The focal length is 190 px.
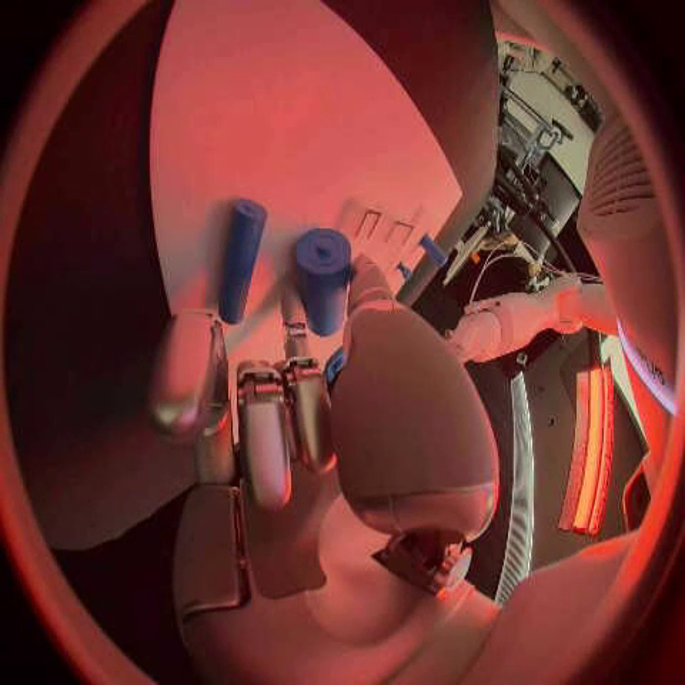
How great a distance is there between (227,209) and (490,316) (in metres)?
0.488

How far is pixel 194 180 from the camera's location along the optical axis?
49 mm

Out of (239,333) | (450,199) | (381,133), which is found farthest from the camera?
(450,199)

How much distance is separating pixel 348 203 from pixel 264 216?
68 mm

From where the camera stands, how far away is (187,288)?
0.242 ft

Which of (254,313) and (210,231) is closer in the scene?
(210,231)

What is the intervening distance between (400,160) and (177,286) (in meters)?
0.154

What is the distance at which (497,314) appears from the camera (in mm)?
360

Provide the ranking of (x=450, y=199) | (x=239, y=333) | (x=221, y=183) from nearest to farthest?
1. (x=221, y=183)
2. (x=239, y=333)
3. (x=450, y=199)

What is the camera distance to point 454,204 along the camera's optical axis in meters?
0.262

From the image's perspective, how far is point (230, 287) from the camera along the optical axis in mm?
79

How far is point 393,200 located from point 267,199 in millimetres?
112

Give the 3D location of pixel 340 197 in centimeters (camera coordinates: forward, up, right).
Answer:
(10.6, 7.1, 0.2)

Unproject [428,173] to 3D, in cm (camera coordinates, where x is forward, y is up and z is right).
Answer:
(14.8, 13.1, 8.9)

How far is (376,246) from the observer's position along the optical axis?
0.146 m

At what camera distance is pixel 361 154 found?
0.302 ft

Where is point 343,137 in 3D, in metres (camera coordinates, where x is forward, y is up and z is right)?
(0.077, 0.084, 0.003)

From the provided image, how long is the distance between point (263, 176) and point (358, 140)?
0.185 feet

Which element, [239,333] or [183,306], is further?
[239,333]

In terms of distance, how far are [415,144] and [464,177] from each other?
0.623 ft

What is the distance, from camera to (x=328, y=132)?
7.1cm

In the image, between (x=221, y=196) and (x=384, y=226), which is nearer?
(x=221, y=196)

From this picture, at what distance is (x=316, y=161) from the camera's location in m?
0.079
